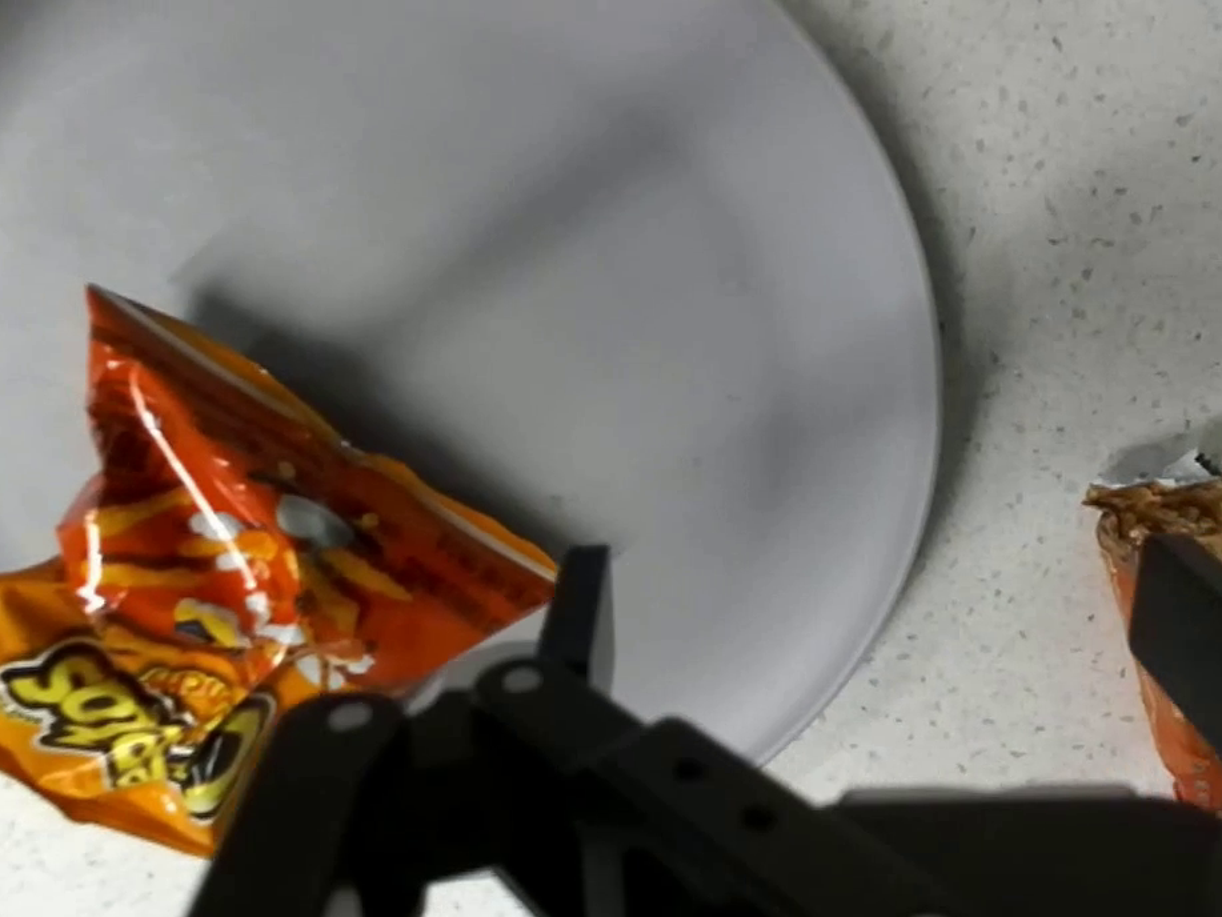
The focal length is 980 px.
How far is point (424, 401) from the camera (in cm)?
23.4
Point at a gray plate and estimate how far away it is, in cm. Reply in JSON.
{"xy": [543, 211], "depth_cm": 21.6}
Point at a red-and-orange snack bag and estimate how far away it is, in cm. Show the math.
Position in the image: (271, 575)
Endpoints: (52, 801), (324, 421)
Apparent size = √((324 − 52)² + (801 − 421)²) = 467 px
Actual size ≈ 10.3 cm
Distance = focal length × actual size / apparent size = 980 × 10.3 / 467 = 21.6 cm
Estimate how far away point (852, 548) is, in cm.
25.2
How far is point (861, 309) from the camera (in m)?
0.227
